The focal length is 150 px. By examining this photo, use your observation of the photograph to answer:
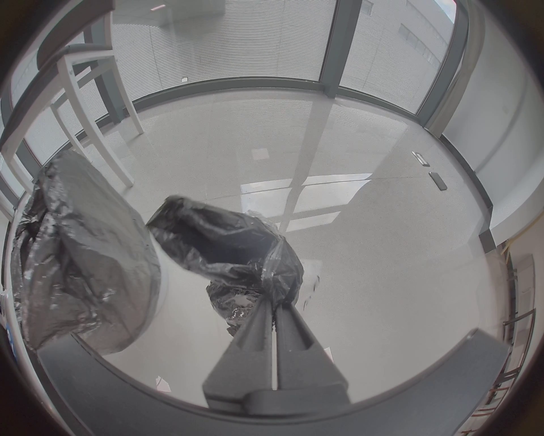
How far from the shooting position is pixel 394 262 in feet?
0.958

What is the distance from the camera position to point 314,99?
0.773m

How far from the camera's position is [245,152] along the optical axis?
43.2 centimetres

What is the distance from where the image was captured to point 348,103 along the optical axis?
84.9cm

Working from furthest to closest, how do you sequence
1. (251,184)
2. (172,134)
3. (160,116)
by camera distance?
(160,116) > (172,134) > (251,184)

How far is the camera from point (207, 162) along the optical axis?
400 millimetres

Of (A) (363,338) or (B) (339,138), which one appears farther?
(B) (339,138)

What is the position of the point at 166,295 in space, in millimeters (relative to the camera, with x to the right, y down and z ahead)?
(-203, 150, 227)

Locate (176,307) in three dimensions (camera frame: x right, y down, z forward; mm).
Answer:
(-176, 167, 218)

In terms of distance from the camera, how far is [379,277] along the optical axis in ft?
0.896

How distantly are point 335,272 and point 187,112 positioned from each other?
2.957 ft

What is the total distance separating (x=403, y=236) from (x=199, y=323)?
1.763ft

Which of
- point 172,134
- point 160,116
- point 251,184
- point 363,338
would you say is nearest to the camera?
point 363,338

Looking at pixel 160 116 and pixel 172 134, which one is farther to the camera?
pixel 160 116

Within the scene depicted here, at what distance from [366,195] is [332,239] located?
0.200 metres

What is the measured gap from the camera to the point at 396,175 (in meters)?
0.463

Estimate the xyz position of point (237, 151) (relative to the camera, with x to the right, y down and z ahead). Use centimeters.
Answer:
(-10.4, -20.9, 43.2)

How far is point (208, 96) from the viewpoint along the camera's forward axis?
0.688 m

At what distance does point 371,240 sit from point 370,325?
0.639 ft

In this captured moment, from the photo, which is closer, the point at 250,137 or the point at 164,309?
the point at 164,309

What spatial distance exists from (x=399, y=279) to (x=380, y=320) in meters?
0.116

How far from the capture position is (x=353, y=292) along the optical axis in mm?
257

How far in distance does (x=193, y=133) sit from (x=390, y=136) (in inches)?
41.29
